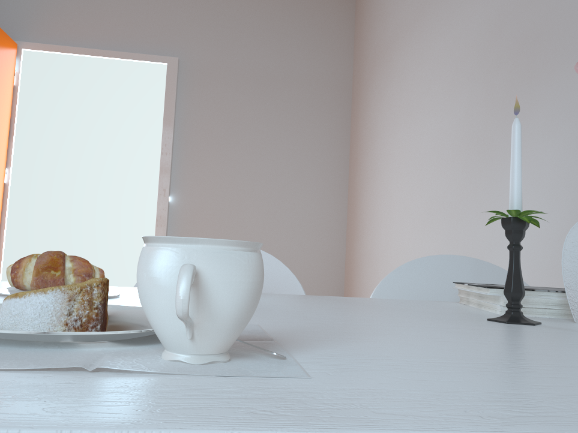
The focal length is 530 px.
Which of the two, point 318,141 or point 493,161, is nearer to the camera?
point 493,161

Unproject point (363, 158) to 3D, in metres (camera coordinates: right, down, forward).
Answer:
(0.43, -0.34, 3.14)

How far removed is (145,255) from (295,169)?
3077 millimetres

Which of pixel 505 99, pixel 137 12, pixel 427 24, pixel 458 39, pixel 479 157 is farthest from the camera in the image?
pixel 137 12

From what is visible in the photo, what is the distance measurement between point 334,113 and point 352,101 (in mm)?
140

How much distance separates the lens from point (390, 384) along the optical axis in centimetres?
28

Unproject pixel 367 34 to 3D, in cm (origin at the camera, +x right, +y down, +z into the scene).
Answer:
(47, -109, 321)

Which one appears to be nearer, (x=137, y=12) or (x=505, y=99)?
(x=505, y=99)

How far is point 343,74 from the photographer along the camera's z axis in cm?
346

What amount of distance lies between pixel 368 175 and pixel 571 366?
268cm

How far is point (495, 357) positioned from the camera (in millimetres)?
391

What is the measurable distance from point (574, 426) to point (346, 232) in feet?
10.4

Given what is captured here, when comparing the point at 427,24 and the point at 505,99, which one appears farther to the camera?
the point at 427,24

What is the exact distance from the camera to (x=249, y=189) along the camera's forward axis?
10.8ft

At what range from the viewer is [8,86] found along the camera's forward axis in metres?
2.96

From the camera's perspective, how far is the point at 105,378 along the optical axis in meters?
0.25

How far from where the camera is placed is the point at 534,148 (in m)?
1.56

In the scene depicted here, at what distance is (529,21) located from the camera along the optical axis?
5.32 ft

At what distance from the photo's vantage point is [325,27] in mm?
3465

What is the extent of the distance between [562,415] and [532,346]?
0.24m

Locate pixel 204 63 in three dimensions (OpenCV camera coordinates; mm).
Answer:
(-526, -958, 3304)

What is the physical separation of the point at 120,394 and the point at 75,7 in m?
3.48

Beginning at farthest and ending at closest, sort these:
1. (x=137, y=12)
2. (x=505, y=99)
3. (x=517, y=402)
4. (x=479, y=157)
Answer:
(x=137, y=12), (x=479, y=157), (x=505, y=99), (x=517, y=402)
